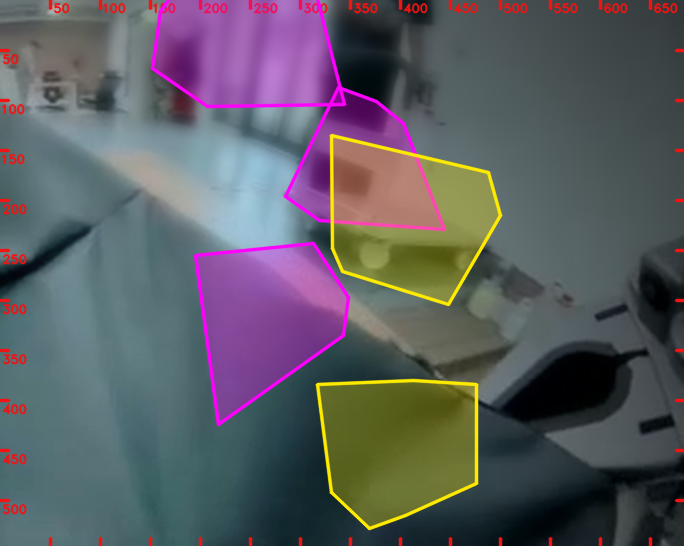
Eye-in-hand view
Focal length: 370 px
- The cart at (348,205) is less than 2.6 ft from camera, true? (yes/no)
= no
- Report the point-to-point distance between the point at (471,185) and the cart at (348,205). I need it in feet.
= 3.3
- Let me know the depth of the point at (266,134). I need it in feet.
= 14.4
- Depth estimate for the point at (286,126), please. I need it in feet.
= 13.6
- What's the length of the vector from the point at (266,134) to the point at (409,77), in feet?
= 10.7
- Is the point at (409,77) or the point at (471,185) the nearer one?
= point at (409,77)
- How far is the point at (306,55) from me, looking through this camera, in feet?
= 12.8
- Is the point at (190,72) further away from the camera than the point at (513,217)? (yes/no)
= yes
